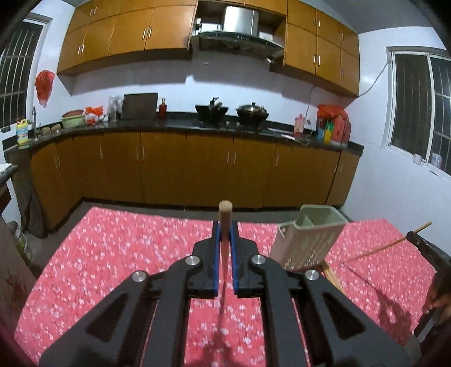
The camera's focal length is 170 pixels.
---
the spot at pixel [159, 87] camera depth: 5 feet
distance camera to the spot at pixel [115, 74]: 5 feet
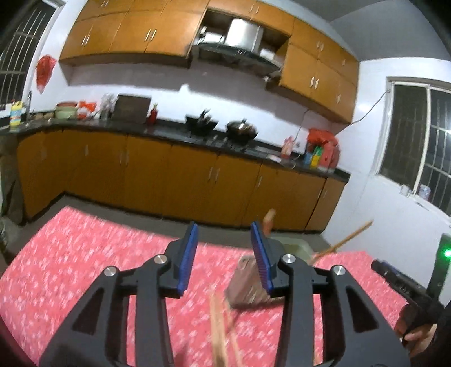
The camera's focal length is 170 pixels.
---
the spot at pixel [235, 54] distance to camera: 4 feet
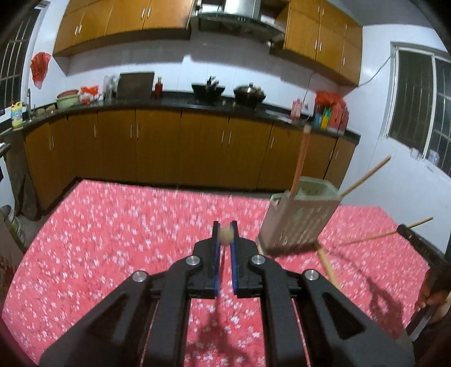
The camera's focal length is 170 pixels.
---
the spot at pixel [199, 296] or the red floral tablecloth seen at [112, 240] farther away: the red floral tablecloth seen at [112, 240]
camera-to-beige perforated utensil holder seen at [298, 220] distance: 1 foot
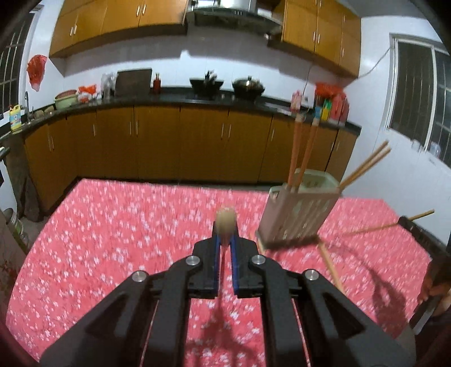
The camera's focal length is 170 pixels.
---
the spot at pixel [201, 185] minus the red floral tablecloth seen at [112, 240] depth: 4 feet
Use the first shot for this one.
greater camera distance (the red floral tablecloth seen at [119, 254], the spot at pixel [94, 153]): the spot at pixel [94, 153]
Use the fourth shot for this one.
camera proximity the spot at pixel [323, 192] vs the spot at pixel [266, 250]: the spot at pixel [323, 192]
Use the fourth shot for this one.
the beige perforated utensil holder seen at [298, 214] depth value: 1 foot
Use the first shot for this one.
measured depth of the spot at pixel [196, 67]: 5 feet
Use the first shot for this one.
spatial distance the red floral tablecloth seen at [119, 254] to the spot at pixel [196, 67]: 6 feet
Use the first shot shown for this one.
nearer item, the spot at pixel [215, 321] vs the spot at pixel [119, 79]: the spot at pixel [215, 321]
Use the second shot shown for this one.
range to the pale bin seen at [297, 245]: 1 foot
